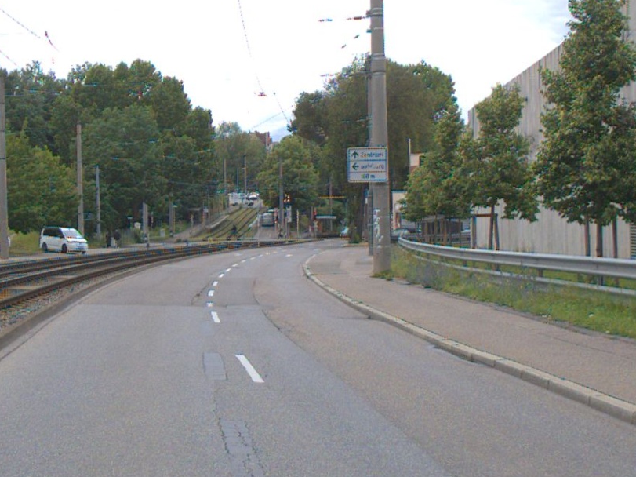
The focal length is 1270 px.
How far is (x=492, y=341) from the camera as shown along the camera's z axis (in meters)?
17.9

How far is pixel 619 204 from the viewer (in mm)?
26845

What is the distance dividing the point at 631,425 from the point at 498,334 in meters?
7.83

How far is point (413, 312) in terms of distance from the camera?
24.2 metres

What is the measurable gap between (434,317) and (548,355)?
7.16 metres

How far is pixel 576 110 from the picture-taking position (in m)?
26.1

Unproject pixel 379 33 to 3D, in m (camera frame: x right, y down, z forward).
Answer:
(1.87, -6.01, 39.52)

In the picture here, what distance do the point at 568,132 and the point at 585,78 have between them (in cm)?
145

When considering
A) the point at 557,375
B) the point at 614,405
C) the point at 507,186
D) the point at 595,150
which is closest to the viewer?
the point at 614,405

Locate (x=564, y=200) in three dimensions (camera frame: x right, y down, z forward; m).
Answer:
(5.17, -0.78, 27.71)

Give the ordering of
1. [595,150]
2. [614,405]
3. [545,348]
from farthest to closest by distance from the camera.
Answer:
[595,150] → [545,348] → [614,405]

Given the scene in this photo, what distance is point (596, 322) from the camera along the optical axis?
19182 millimetres

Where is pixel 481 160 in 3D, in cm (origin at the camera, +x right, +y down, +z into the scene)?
(466, -215, 3739)

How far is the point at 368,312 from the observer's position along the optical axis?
2563cm

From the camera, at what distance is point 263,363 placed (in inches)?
608

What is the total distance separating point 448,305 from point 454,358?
31.6 feet

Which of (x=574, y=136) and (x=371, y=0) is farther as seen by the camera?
(x=371, y=0)

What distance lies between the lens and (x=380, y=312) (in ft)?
81.6

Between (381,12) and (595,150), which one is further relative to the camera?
(381,12)

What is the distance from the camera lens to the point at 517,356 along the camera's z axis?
625 inches

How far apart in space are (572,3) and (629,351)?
12430mm

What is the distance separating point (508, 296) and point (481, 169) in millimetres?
13425
